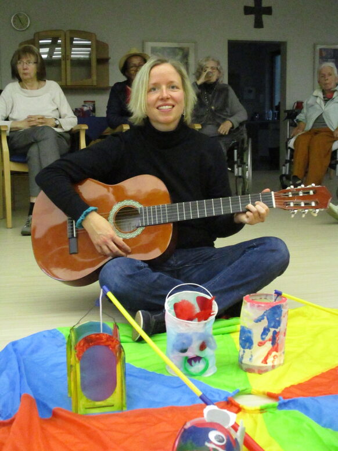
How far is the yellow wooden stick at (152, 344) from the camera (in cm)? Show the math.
Edges: (102, 288), (208, 405)
Actual size ≈ 36.1 cm
Size in the image = √((208 − 102)² + (405 − 288)²) = 158 px
Focal length ≈ 530 px
Depth = focal length × actual size ÷ size in the image = 530 × 36.1 ÷ 158 = 121.1 cm
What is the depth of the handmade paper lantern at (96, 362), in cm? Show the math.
Edges: (94, 321), (98, 413)
Actual size ≈ 20.3 cm
Size in the image = √((98 − 94)² + (413 − 321)²) = 92 px
Depth = focal length × actual size ÷ size in the image = 530 × 20.3 ÷ 92 = 116.9 cm
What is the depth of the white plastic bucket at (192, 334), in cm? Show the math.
Edges: (191, 283), (191, 377)
Actual size ≈ 23.6 cm
Size in the image = 377 − 283 = 94 px
Depth = focal length × actual size ÷ size in the image = 530 × 23.6 ÷ 94 = 133.1 cm
